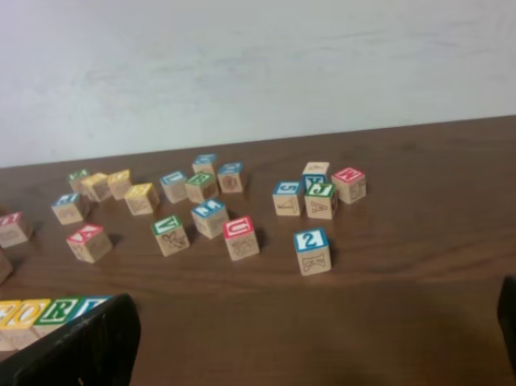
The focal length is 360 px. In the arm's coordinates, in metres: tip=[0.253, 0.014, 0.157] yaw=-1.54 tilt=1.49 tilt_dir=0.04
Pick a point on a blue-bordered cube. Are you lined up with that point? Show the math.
Blue-bordered cube: at (287, 194)
Spot straight below the gripper: below the image
Gap right in the image ≈ -0.041 m
Gap up in the image ≈ 0.286 m
Image right, in the arm's axes = (cos(yaw), sin(yaw)) = (cos(-1.54), sin(-1.54)) = (0.031, -1.000)
Image up, in the arm's axes = (-sin(yaw), cos(yaw)) = (1.000, 0.031)
Move = gap right × image right + gap up × image up = -0.041 × (0.031, -1.000) + 0.286 × (1.000, 0.031) = (0.285, 0.050) m
Target = tip + move = (0.253, 0.014) + (0.285, 0.050) = (0.538, 0.064) m
Length of the move = √(0.285² + 0.050²) = 0.289 m
Lined up (within 0.02 m)? 0.289 ≥ 0.02, so no
